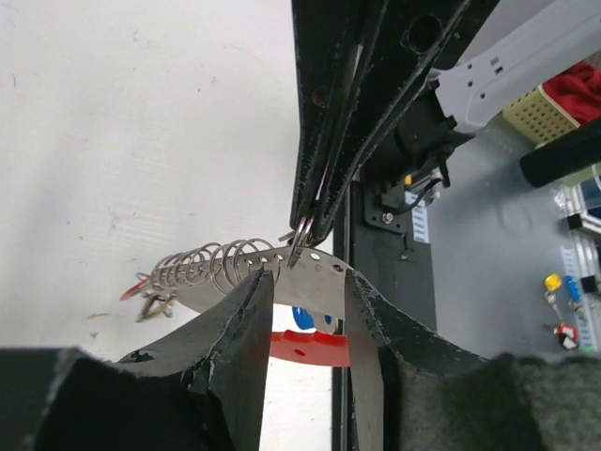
Input: Tell me the distance from the viewpoint to the spot at [316, 74]. (in centimeters)
Output: About 11.8 centimetres
Input: which of the spot at [157, 324] and the spot at [347, 94] does the camera see from farther away
Output: The spot at [157, 324]
Input: Is the spot at [463, 116] further back in the scene than the spot at [353, 115]?
Output: Yes
Input: Which of the spot at [129, 121] and the spot at [318, 122] is at the greater distance from the camera?
Output: The spot at [129, 121]
